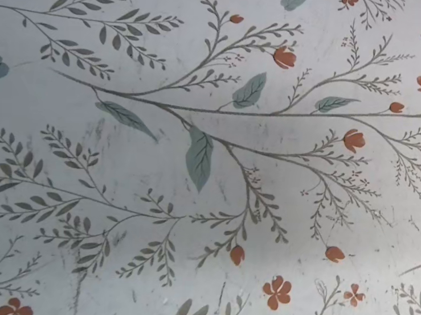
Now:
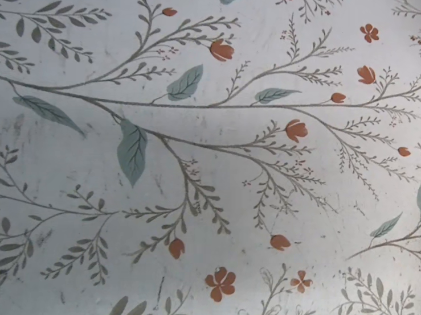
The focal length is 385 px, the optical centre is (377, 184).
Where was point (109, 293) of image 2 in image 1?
[175, 295]
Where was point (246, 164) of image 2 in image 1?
[304, 173]
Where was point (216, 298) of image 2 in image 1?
[272, 307]
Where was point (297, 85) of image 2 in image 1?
[356, 94]
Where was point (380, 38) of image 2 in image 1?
out of view
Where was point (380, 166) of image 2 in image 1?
out of view
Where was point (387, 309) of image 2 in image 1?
out of view
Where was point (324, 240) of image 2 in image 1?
[378, 254]
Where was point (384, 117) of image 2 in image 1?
out of view
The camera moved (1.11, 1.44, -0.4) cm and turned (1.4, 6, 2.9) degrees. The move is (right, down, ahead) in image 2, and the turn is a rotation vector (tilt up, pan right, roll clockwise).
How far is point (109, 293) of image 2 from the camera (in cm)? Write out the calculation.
Match in image 1: (175, 295)
Lens distortion: small, but non-square pixels can throw off triangulation
Depth ≈ 20.1 cm
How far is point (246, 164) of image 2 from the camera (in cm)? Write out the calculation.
Match in image 1: (304, 173)
Lens distortion: small
Without the rotation = (304, 173) rotated by (-1.4, -6, -2.9) degrees = (261, 187)
Disparity in y = 187 − 164 = 23 px
Pixels from centre = 187 − 184 = 3 px
Depth = (focal length × move down − pixels from centre × move ahead) ÷ disparity = (385 × 1.44 − 3 × (-0.4)) ÷ 23 = (554.4 − (-1.2)) ÷ 23 = 555.6 ÷ 23 = 24.2 cm
